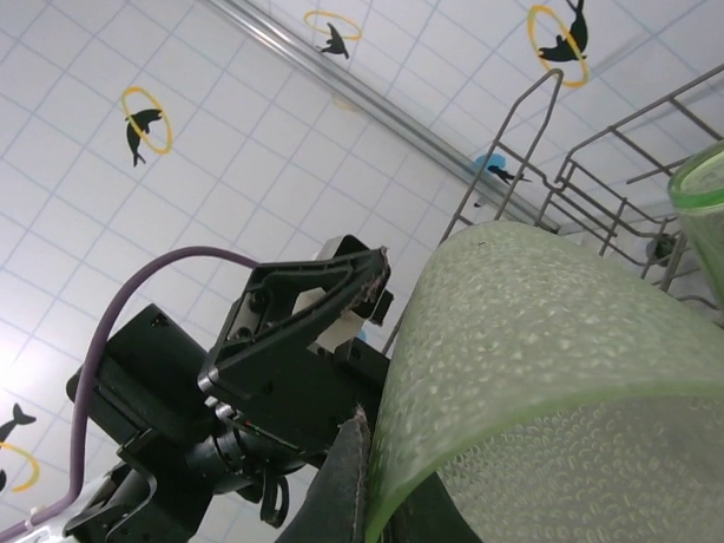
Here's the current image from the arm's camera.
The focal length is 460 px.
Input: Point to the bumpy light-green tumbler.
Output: (553, 345)
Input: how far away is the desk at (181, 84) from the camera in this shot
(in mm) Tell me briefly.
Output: I'd need a view that shows the desk, and this one doesn't.
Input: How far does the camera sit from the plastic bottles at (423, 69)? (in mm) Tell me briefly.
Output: No plastic bottles in view, so I can't say.
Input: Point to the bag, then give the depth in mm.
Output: This photo doesn't show any bag.
